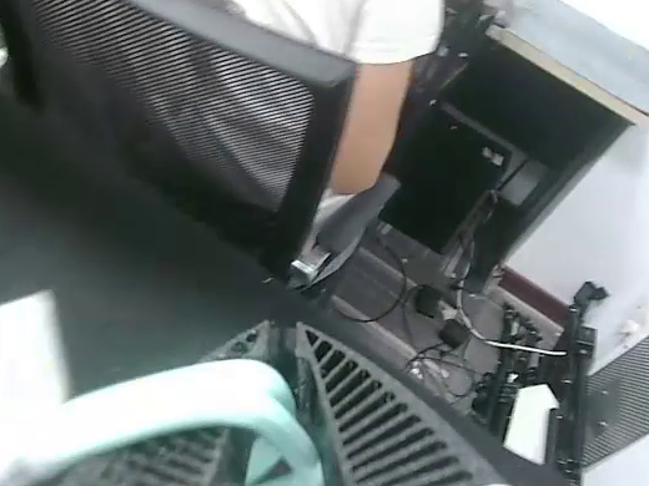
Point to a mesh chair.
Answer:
(161, 122)

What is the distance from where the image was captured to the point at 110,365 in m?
0.371

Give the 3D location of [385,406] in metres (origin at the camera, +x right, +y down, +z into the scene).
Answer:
(0.011, 0.029, 0.100)

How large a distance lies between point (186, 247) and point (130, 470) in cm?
38.8

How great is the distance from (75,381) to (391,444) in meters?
0.318

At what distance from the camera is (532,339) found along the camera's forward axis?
1.642 meters

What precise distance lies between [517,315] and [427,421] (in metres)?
1.699

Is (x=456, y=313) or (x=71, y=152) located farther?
(x=456, y=313)

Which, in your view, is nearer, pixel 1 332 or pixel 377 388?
pixel 377 388

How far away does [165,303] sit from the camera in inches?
16.46

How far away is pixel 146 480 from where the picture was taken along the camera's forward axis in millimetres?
83

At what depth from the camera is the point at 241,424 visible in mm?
94

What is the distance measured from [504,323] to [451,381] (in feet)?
1.057

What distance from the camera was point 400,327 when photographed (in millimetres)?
1505

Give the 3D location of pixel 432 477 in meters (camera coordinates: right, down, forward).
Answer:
(0.016, 0.036, 0.085)

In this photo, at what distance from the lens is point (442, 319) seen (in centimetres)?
157.7

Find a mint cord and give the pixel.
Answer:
(186,414)

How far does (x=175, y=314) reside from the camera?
16.29 inches

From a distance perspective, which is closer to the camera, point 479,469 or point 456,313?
point 479,469
